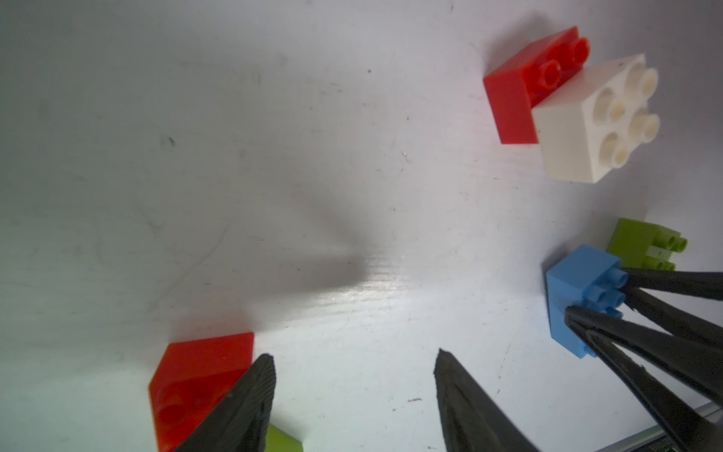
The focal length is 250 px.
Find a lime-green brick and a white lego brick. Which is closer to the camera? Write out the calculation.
Lime-green brick: at (644, 243), depth ~ 16.0 cm
White lego brick: at (593, 119), depth ~ 8.9 cm
Comparison: 8.9 < 16.0
Closer to the camera: white lego brick
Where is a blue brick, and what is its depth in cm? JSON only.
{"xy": [586, 278], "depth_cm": 14.5}
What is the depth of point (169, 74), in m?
0.079
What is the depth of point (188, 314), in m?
0.099
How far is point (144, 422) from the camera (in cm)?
10.3
